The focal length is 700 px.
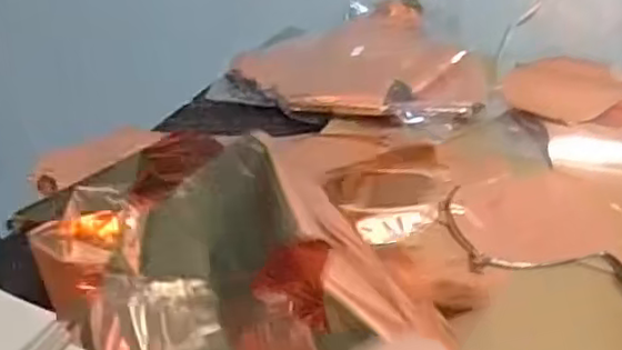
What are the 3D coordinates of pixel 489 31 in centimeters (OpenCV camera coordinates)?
(23.1, -18.5, 91.3)

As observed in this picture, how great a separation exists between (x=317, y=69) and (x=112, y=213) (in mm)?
388

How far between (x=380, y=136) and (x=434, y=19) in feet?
0.900

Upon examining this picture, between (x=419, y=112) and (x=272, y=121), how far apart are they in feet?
0.533

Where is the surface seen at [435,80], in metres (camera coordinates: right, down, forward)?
(0.141, -0.106, 0.793)

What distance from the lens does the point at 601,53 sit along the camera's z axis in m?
0.866

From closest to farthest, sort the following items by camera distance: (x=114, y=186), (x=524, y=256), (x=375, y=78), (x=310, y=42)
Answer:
(x=114, y=186) < (x=524, y=256) < (x=375, y=78) < (x=310, y=42)

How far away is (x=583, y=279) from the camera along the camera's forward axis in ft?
1.902

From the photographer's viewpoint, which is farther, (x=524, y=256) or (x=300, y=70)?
(x=300, y=70)

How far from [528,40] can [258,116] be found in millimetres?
363

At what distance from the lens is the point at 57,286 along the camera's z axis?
0.550 m

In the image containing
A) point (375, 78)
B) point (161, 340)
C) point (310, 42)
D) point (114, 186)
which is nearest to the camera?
point (161, 340)

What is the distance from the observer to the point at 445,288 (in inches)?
22.61

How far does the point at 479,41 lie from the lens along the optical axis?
36.34 inches

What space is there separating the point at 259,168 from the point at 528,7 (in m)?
0.532

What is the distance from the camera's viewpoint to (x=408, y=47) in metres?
0.866

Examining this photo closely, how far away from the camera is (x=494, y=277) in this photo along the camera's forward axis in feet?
1.929

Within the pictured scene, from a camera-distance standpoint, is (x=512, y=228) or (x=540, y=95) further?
(x=540, y=95)

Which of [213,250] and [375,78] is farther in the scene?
[375,78]

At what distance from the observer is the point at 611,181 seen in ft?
2.271

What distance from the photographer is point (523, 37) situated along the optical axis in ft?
2.937

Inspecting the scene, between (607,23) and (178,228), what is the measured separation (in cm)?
60.4

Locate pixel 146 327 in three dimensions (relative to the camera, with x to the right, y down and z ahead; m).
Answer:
(-0.112, 0.104, 0.480)
